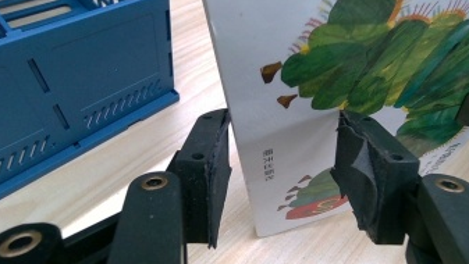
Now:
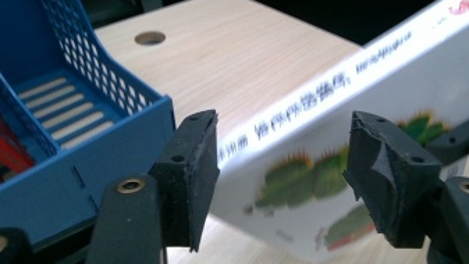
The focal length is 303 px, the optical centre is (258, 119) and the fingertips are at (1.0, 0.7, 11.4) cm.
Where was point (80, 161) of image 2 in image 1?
[40, 53]
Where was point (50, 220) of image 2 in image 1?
[2, 126]
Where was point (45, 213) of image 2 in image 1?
out of view
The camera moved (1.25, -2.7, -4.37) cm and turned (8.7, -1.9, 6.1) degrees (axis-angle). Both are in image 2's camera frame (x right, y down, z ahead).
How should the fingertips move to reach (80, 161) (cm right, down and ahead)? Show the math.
Match in image 1: (40, 53)
Lens distortion: small
Without the rotation = (40, 53) rotated by (-8.7, 1.9, -6.1) degrees = (55, 123)
Disparity in y = 123 - 161 = -38 px
Pixels from centre = 123 - 119 = 4 px
Depth = (focal length * move down - pixels from centre * move ahead) / disparity = (303 * (-2.7) - 4 * (-4.37)) / (-38) = (-818.1 - (-17.48)) / (-38) = -800.62 / (-38) = 21.1 cm
Right of the camera = (x - centre x) * depth / focal length = (80 - 258) * 21.1 / 303 = -12.4 cm
Down from the camera = (y - centre y) * depth / focal length = (161 - 119) * 21.1 / 303 = 2.9 cm
Offset = (right, down, depth) - fingertips = (-12.4, 2.9, 21.1) - (1.0, 0.7, 11.4) = (-13.4, 2.2, 9.7) cm
Between the fingers? no
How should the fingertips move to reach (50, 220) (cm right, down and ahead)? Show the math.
Match in image 1: (2, 126)
Lens distortion: small
Without the rotation = (2, 126) rotated by (-8.7, 1.9, -6.1) degrees = (18, 198)
Disparity in x = 18 - 50 = -32 px
Pixels from centre = 18 - 258 = -240 px
Depth = (focal length * move right - pixels from centre * move ahead) / disparity = (303 * 1.25 - (-240) * (-4.37)) / (-32) = (378.75 - 1048.8) / (-32) = -670.05 / (-32) = 20.9 cm
Right of the camera: about -14.5 cm
Down from the camera: about 7.1 cm
Offset = (right, down, depth) - fingertips = (-14.5, 7.1, 20.9) - (1.0, 0.7, 11.4) = (-15.5, 6.4, 9.5) cm
Between the fingers? no
